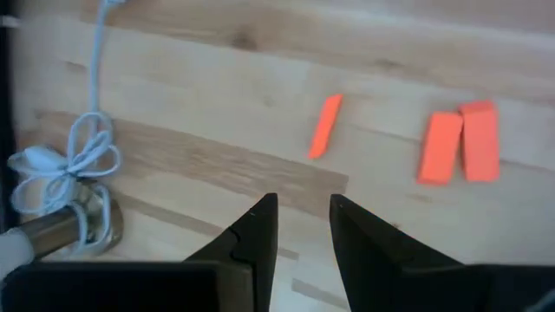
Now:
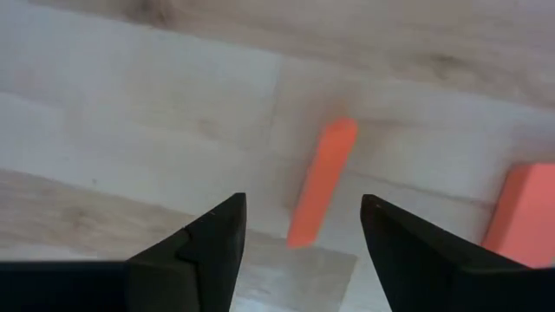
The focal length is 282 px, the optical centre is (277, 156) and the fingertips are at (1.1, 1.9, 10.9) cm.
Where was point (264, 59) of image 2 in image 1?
[299, 64]
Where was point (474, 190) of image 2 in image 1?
[409, 132]
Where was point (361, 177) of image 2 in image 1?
[347, 126]
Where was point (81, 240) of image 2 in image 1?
[191, 168]
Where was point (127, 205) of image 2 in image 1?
[220, 146]
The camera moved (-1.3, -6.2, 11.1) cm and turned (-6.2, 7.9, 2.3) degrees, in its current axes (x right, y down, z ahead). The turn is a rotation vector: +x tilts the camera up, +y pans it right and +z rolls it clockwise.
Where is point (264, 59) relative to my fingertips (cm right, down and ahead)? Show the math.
In image 1: (299, 64)
Lens distortion: small
Corrected for the turn = (299, 64) rotated by (6.2, -7.9, -2.3) degrees = (256, 29)
Shift in y = 29 - 59 = -30 px
Pixels from centre = 29 - 156 = -127 px
Depth = (focal length * move down - pixels from centre * move ahead) / shift = (282 * (-6.2) - (-127) * 11.1) / (-30) = (-1748.4 - (-1409.7)) / (-30) = -338.7 / (-30) = 11.3 cm
Right of the camera = (x - centre x) * depth / focal length = (264 - 277) * 11.3 / 282 = -0.5 cm
Down from the camera = (y - centre y) * depth / focal length = (59 - 156) * 11.3 / 282 = -3.9 cm
From the fingertips = (right, down, depth) - fingertips = (-0.5, -3.9, 11.3) - (1.1, 1.9, 10.9) = (-1.6, -5.8, 0.4) cm
Between the fingers? no
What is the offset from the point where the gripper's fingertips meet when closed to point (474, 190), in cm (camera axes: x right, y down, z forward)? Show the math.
In image 1: (409, 132)
Lens distortion: small
Corrected for the turn = (409, 132) rotated by (6.2, -7.9, -2.3) degrees = (364, 99)
Shift in x = 364 - 474 = -110 px
Pixels from centre = 364 - 277 = 87 px
Depth = (focal length * move right - pixels from centre * move ahead) / shift = (282 * (-1.3) - 87 * 11.1) / (-110) = (-366.6 - 965.7) / (-110) = -1332.3 / (-110) = 12.1 cm
Right of the camera ~ 8.6 cm
Down from the camera ~ 1.5 cm
From the fingertips = (right, down, depth) - fingertips = (8.6, 1.5, 12.1) - (1.1, 1.9, 10.9) = (7.5, -0.4, 1.2) cm
Between the fingers? no
